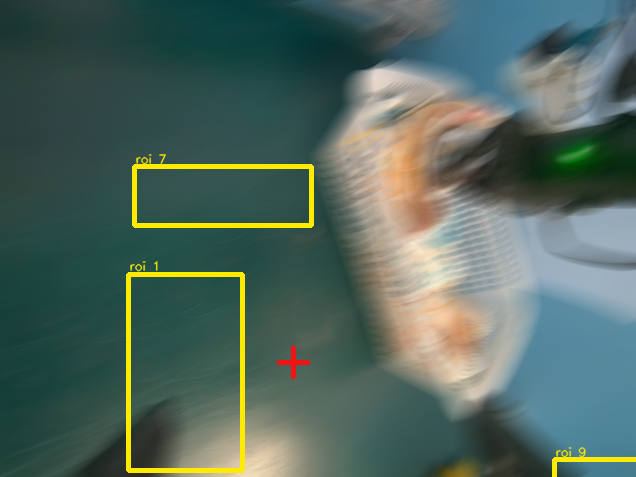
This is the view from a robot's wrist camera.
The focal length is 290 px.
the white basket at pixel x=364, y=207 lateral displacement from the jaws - right: 51 mm
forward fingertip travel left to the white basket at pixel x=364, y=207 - 238 mm
